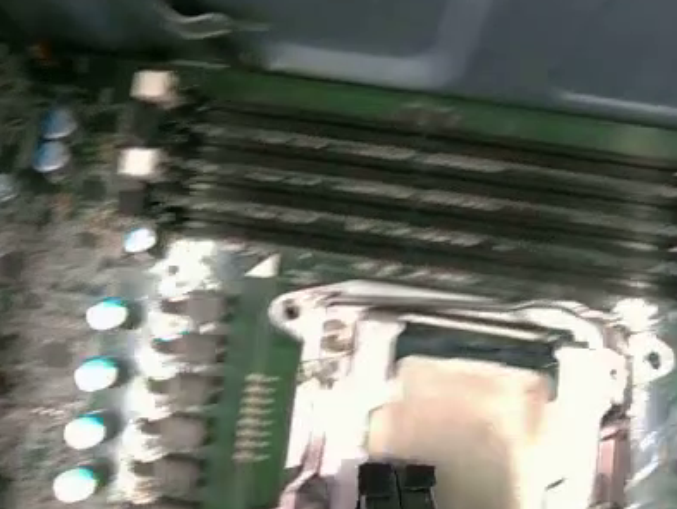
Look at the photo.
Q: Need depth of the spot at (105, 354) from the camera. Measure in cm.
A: about 17.6 cm
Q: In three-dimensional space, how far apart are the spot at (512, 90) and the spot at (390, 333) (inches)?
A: about 2.8 in
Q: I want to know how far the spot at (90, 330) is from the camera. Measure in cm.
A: about 17.7 cm
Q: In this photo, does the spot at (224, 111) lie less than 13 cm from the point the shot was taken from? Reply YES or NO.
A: NO
